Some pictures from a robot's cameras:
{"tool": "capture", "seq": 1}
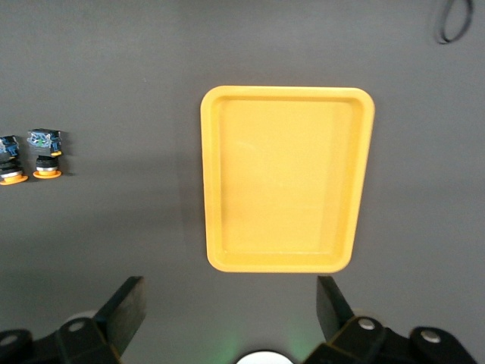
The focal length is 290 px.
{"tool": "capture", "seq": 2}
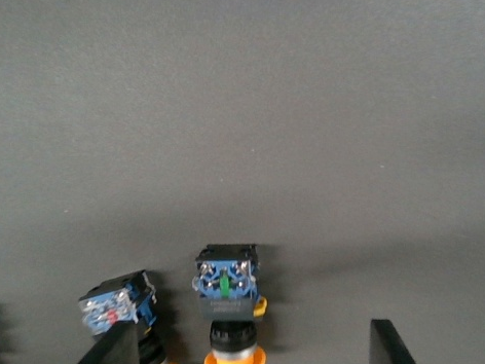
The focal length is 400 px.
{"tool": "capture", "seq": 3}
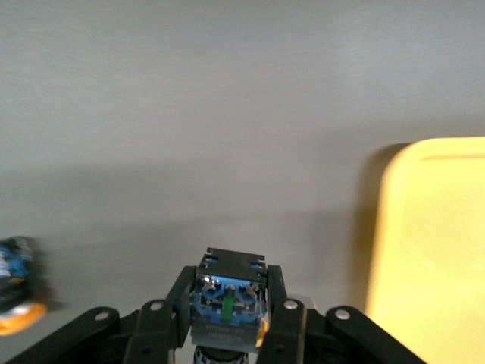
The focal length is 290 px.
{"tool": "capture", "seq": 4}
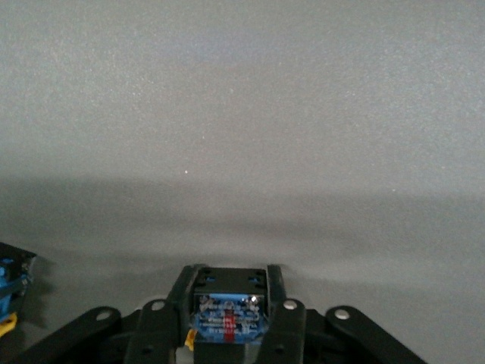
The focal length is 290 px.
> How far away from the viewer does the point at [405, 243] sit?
Around 156 mm.
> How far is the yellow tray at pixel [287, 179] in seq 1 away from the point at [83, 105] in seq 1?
Around 362 mm.
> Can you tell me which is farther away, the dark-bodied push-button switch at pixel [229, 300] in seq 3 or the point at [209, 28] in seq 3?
The point at [209, 28] in seq 3.
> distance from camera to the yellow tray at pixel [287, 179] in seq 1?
Around 515 mm.
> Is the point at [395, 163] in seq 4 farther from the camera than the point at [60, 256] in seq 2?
No.
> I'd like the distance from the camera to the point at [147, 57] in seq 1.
Around 448 mm.
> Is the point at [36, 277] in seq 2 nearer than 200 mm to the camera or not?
No.
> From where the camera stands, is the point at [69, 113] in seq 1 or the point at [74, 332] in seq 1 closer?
The point at [74, 332] in seq 1.
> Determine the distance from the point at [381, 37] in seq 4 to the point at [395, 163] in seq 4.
Around 63 mm.
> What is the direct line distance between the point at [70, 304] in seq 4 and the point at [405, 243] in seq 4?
Around 191 mm.
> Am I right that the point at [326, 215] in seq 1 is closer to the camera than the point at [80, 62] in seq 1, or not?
No.
